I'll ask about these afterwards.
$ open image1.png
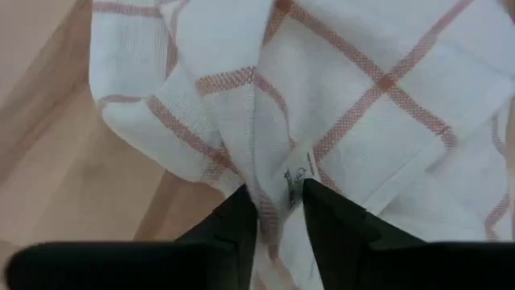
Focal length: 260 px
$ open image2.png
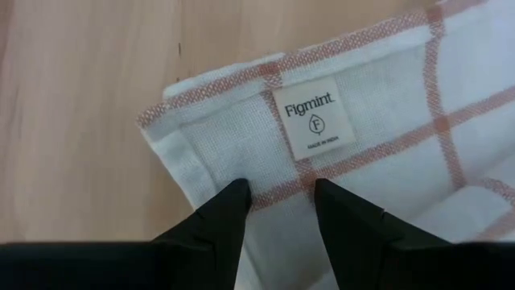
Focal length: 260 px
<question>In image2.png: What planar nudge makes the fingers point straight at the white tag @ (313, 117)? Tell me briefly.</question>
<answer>It needs 1.2 centimeters right and 3.0 centimeters up.</answer>
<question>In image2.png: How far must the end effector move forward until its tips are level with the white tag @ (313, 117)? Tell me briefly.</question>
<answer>Around 1.1 centimeters forward.</answer>
